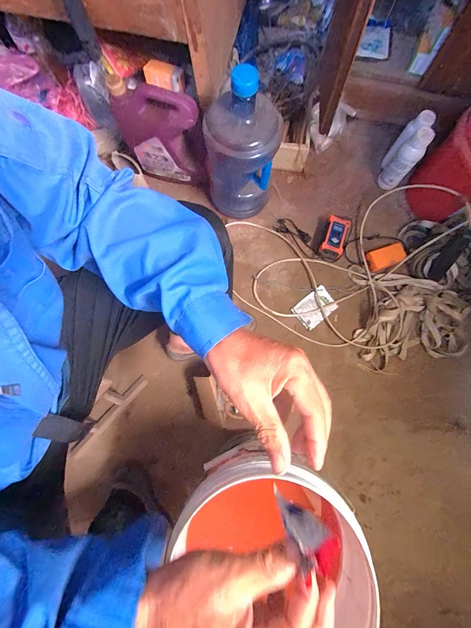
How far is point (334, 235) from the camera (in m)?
0.788
